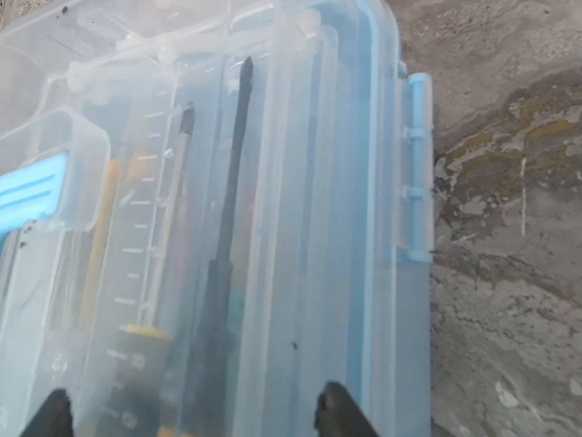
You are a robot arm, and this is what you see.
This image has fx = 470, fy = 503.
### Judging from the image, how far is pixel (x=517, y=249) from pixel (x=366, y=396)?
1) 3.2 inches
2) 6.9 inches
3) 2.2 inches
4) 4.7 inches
1) 3.2 inches

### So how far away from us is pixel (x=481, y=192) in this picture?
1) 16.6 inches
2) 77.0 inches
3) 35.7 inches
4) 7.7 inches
4) 7.7 inches

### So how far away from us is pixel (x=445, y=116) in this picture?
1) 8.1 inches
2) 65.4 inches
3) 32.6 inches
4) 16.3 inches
1) 8.1 inches

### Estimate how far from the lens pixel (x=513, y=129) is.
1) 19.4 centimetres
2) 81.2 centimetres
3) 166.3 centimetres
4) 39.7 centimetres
1) 19.4 centimetres

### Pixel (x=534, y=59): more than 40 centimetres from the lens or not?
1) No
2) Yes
1) No

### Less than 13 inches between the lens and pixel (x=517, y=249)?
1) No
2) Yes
2) Yes

